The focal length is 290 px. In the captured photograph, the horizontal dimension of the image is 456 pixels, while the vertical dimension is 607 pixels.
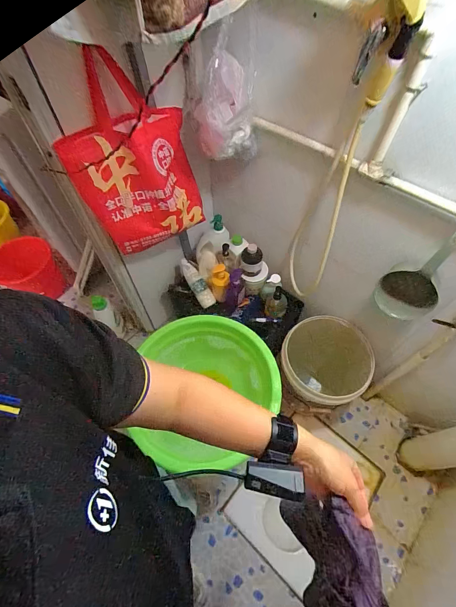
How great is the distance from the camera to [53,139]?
67.8 cm

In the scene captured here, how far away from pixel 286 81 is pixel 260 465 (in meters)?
0.837

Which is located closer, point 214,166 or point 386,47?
point 386,47

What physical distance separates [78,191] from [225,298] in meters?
0.636

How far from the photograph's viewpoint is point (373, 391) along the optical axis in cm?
122.7

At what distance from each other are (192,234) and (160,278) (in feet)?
0.796

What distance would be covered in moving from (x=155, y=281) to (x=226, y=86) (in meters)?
0.791

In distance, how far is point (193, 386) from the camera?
14.25 inches

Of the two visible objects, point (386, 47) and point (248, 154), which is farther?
point (248, 154)

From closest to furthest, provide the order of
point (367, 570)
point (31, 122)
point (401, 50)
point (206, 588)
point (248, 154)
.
point (367, 570) < point (401, 50) < point (31, 122) < point (248, 154) < point (206, 588)

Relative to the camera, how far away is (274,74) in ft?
2.309

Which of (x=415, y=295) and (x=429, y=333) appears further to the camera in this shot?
(x=429, y=333)

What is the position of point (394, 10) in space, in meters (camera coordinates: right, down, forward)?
(0.248, -0.438, 0.434)

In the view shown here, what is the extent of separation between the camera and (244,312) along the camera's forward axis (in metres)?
1.198

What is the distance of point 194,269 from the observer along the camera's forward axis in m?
1.237

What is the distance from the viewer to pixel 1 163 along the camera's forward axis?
3.768 ft

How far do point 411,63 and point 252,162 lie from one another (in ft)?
1.586

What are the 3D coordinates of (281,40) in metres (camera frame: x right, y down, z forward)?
(0.109, -0.542, 0.599)

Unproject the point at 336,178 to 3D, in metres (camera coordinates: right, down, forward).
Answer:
(0.292, -0.336, 0.786)

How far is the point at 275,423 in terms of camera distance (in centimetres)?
38.3

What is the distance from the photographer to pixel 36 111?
63.5cm

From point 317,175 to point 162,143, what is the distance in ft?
1.471

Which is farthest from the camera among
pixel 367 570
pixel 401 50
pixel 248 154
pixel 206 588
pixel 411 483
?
pixel 411 483
